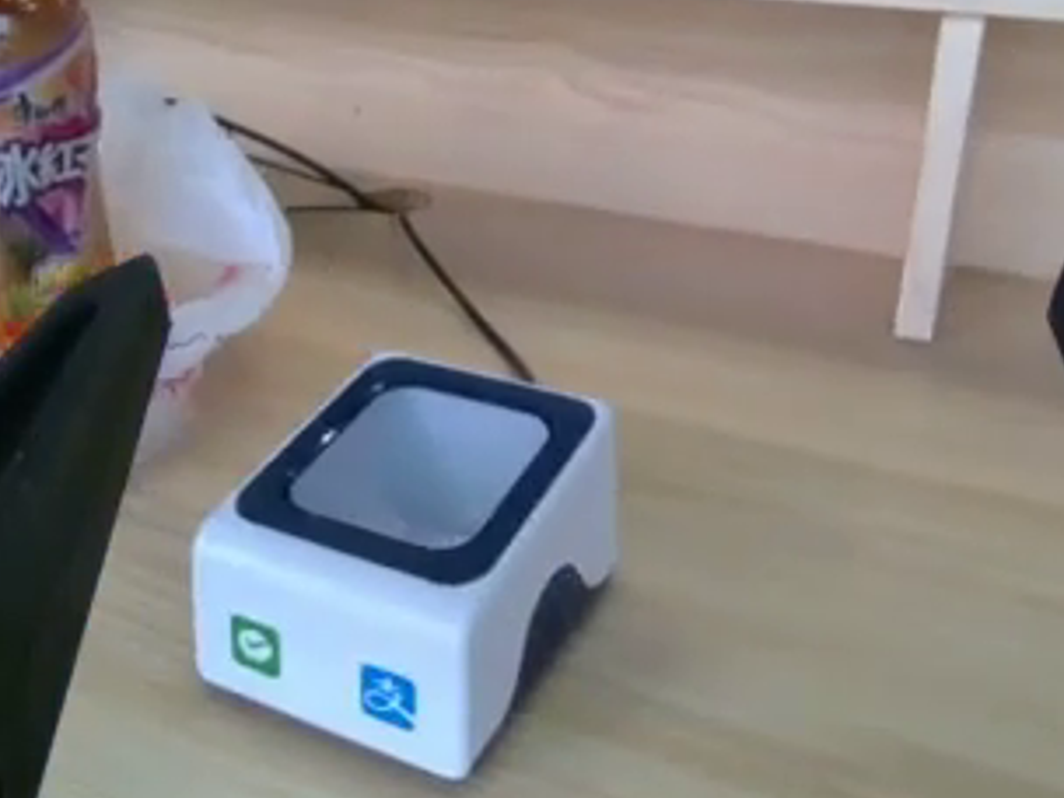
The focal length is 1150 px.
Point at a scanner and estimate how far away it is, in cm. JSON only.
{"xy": [411, 565], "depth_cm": 31.8}
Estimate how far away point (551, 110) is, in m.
0.708
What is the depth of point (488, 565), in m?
0.313
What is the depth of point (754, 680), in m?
0.358
